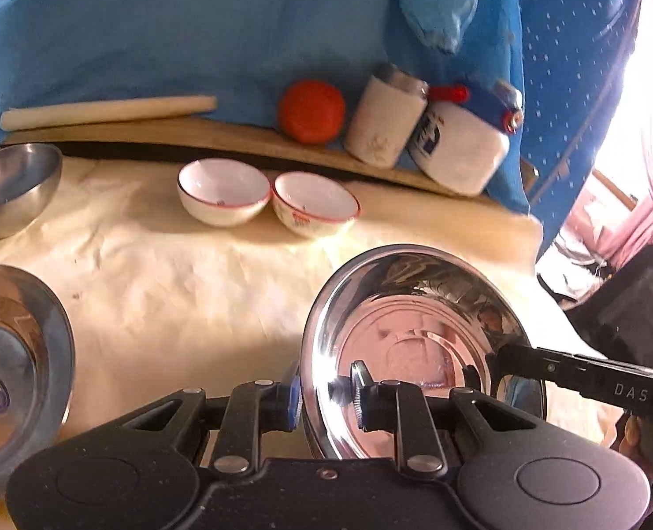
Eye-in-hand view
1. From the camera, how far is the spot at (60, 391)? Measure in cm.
Around 11.8 cm.
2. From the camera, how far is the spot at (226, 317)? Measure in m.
Maybe 0.213 m.
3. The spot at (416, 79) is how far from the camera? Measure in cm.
The depth is 28.8 cm.
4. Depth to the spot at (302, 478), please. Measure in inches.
It's about 2.2 in away.
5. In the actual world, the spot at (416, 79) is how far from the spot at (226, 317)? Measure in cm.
I'd say 28.3 cm.
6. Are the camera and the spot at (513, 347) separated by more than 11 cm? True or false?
True.
